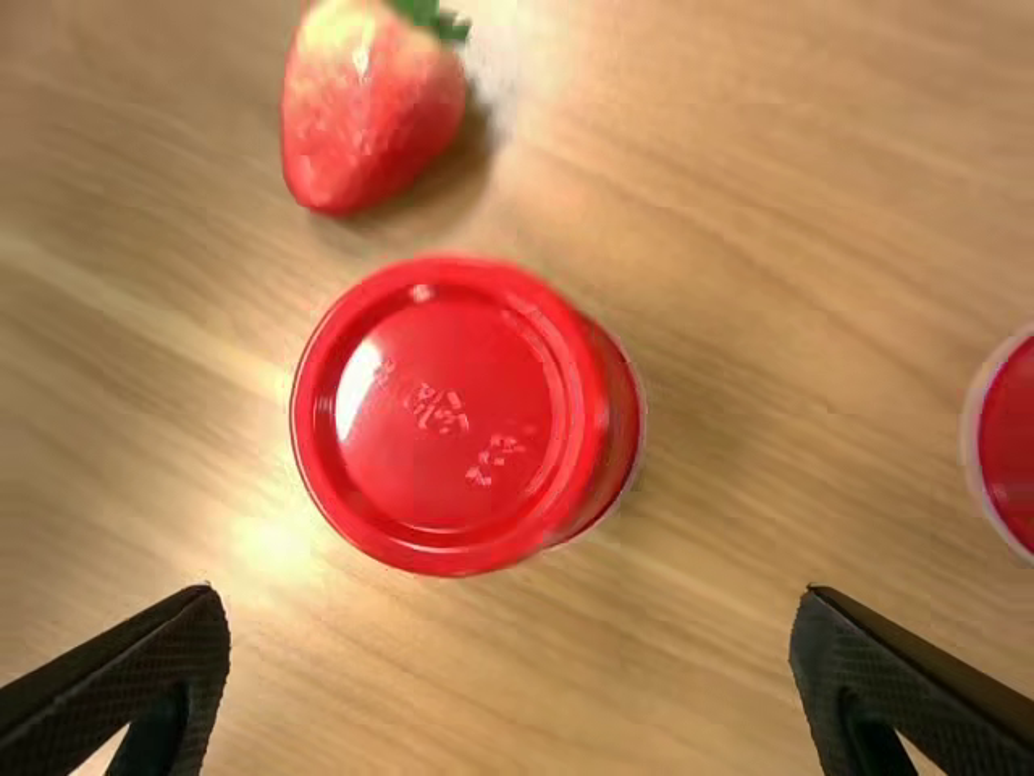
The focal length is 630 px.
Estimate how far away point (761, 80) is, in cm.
22.6
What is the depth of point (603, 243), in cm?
22.9
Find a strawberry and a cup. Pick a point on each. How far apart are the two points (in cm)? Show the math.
Strawberry: at (375, 81), depth ≈ 19.2 cm
Cup: at (469, 411), depth ≈ 11.6 cm
Gap across the image ≈ 10.4 cm
Depth gap = 19.2 − 11.6 = 7.6 cm
Distance = √(gap across the image² + depth gap²) = √(10.4² + 7.6²) = 12.9 cm
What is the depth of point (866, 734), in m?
0.079
